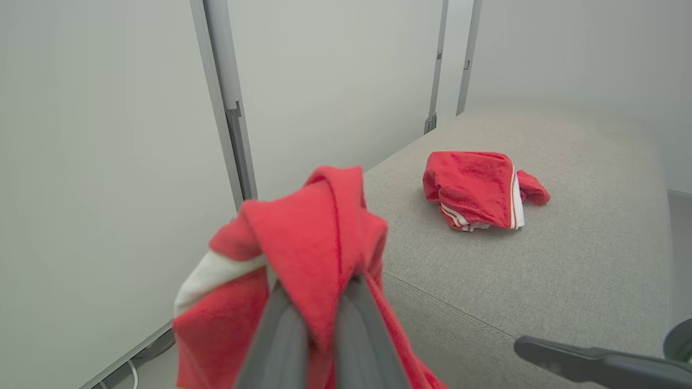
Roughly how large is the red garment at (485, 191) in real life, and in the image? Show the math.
Physical size ≈ 19.1 cm
Opposite edges: (424, 191), (546, 191)
Apparent size = 546 - 424 = 122 px
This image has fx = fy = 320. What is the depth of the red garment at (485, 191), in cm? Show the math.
Distance = focal length × physical size / apparent size = 320 × 19.1 / 122 = 50.1 cm
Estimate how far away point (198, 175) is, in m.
0.677
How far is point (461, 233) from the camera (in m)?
0.481
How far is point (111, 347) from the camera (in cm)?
63.0
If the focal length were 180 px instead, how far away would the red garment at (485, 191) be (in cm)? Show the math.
Distance = focal length × physical size / apparent size = 180 × 19.1 / 122 = 28.2 cm
